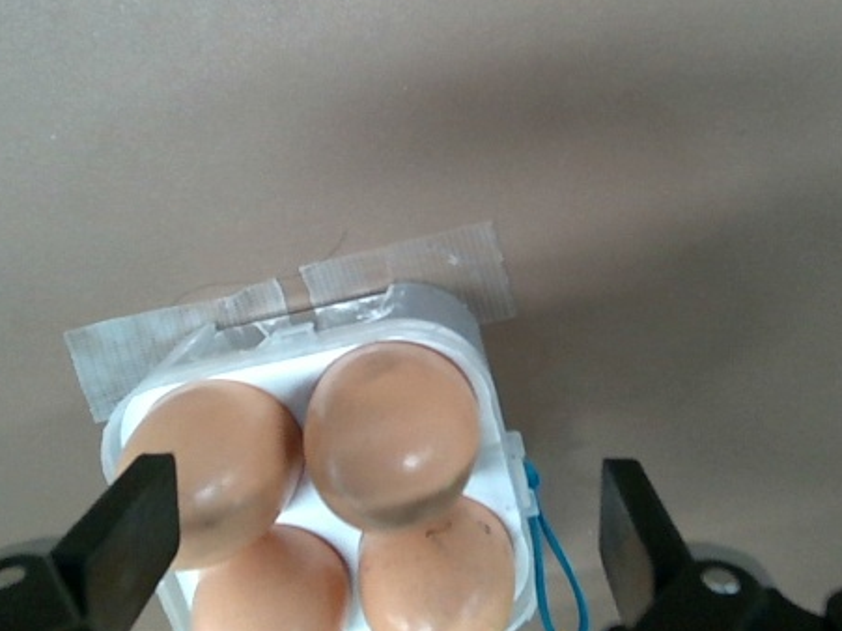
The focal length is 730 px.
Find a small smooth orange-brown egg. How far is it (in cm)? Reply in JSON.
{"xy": [275, 602], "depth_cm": 17.9}
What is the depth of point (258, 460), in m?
0.174
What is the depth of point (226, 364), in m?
0.185
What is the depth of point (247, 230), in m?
0.205
